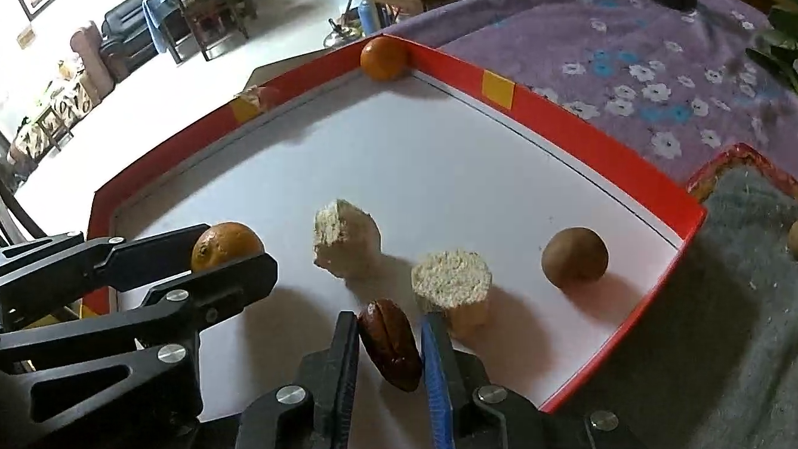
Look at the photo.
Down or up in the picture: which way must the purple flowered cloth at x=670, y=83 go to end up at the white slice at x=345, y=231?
Down
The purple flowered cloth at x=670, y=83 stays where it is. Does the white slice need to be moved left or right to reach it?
Right
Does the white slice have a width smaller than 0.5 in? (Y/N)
N
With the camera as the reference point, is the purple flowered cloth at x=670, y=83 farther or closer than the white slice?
Farther
